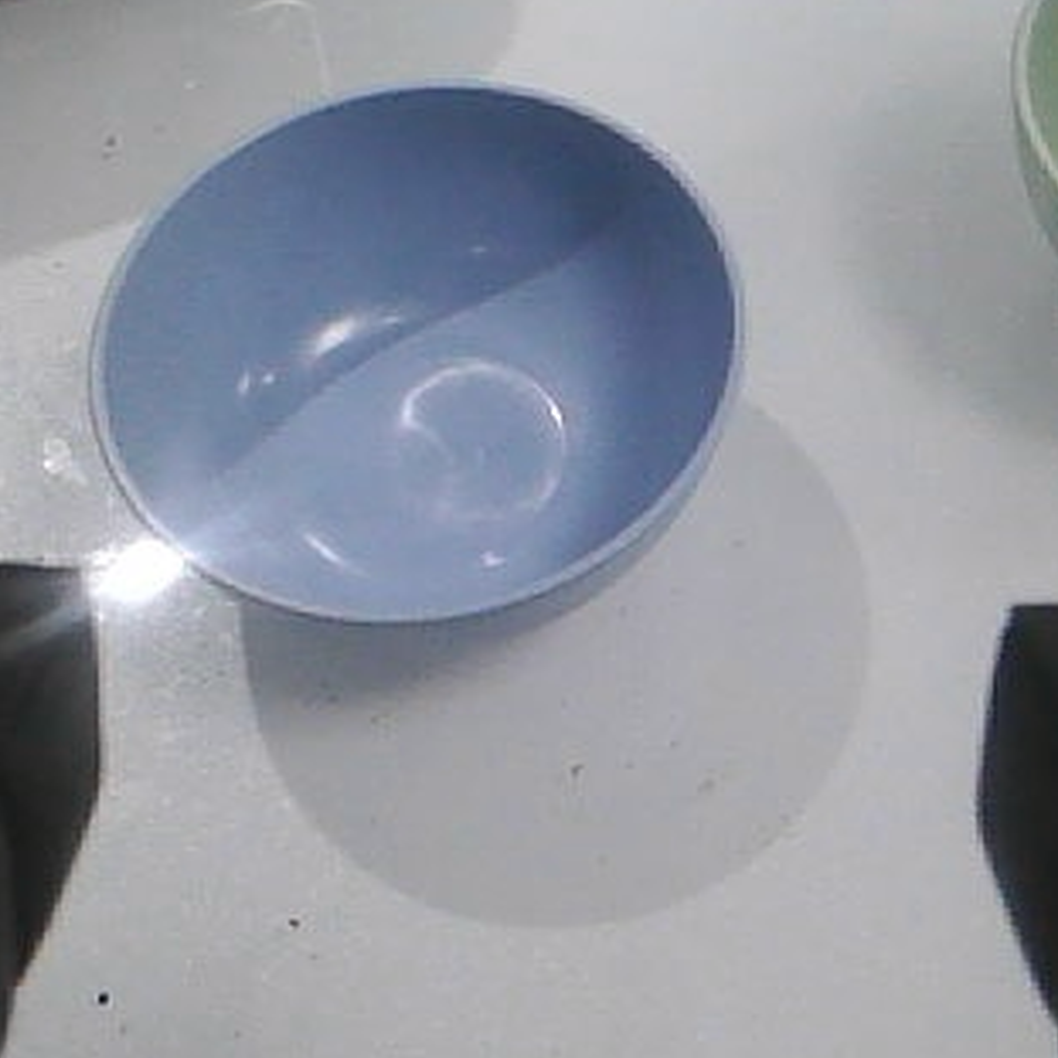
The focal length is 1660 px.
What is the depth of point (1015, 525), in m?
0.368
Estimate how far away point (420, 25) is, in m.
0.468
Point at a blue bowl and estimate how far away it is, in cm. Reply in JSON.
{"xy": [420, 345], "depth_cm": 39.8}
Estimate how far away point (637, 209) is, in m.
0.372
